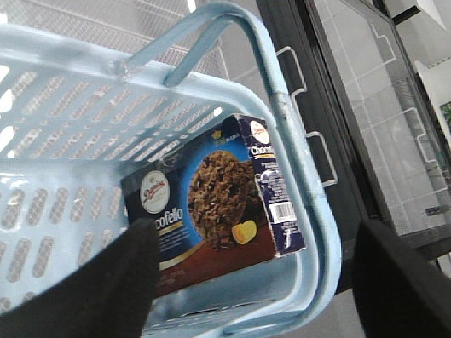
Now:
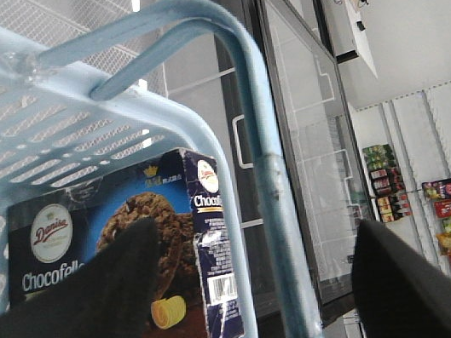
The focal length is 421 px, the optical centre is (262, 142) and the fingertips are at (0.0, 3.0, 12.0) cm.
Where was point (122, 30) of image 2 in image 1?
[177, 32]
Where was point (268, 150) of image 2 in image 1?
[276, 90]
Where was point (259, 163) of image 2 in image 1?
[271, 99]
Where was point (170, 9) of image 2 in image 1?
[204, 12]
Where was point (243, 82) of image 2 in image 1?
[256, 52]
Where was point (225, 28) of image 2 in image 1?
[242, 16]
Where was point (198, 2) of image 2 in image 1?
[221, 3]
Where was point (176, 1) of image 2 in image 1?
[207, 5]
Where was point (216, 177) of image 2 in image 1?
[267, 132]
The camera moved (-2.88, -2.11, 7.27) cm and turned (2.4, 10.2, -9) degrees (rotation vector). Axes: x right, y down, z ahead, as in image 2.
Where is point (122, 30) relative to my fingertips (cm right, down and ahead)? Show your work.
Same point in image 1: (177, 32)
Lens distortion: small
With the camera's turn undone = (177, 32) rotated by (-2.4, -10.2, 9) degrees = (115, 27)
Shift in x = 115 - 122 = -7 px, too small to triangulate
Estimated depth ≈ 17.0 cm
Right of the camera = (x - centre x) * depth / focal length = (122 - 262) * 17.0 / 421 = -5.7 cm
Down from the camera = (y - centre y) * depth / focal length = (30 - 142) * 17.0 / 421 = -4.5 cm
From the fingertips = (right, down, depth) - fingertips = (-5.7, -4.5, 17.0) - (0.0, 3.0, 12.0) = (-5.7, -7.5, 5.0) cm
Between the fingers? no
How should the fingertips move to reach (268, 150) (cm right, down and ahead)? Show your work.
Same point in image 1: (276, 90)
Lens distortion: small
With the camera's turn undone = (276, 90) rotated by (-2.4, -10.2, 9) degrees = (208, 104)
Shift in x = 208 - 268 = -60 px
Pixels from centre = 208 - 262 = -54 px
Depth = (focal length * move right - pixels from centre * move ahead) / shift = (421 * (-2.88) - (-54) * 7.27) / (-60) = (-1212.48 - (-392.58)) / (-60) = -819.9 / (-60) = 13.7 cm
Right of the camera = (x - centre x) * depth / focal length = (268 - 262) * 13.7 / 421 = 0.2 cm
Down from the camera = (y - centre y) * depth / focal length = (150 - 142) * 13.7 / 421 = 0.3 cm
From the fingertips = (right, down, depth) - fingertips = (0.2, 0.3, 13.7) - (0.0, 3.0, 12.0) = (0.2, -2.7, 1.7) cm
Between the fingers? no
